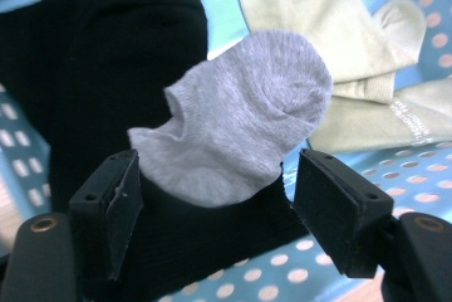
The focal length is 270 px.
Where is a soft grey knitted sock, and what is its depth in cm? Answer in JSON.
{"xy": [247, 100], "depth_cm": 17.2}
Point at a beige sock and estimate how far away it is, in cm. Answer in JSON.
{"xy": [363, 126], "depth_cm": 18.0}
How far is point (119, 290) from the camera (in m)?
0.138
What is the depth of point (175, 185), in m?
0.141
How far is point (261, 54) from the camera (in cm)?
17.2
